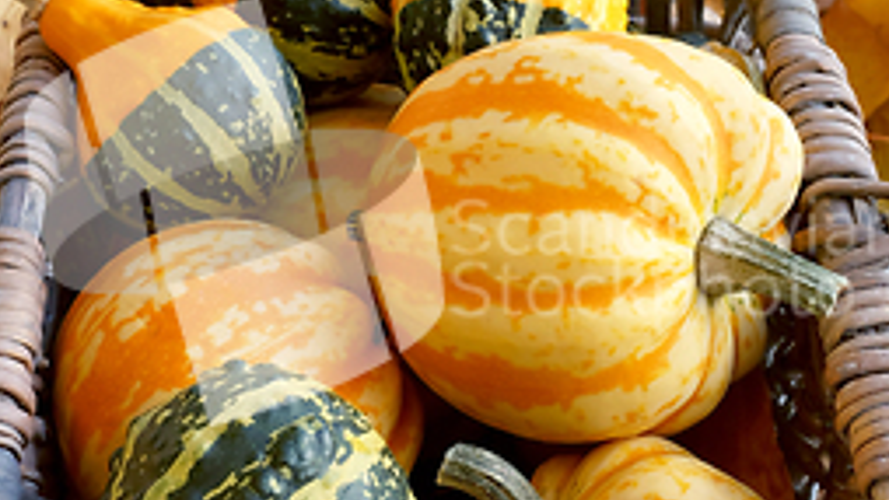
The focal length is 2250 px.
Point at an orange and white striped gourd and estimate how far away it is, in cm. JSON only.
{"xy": [589, 236], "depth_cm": 52.3}
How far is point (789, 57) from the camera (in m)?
0.594
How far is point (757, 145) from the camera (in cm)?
54.9
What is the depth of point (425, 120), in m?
0.551
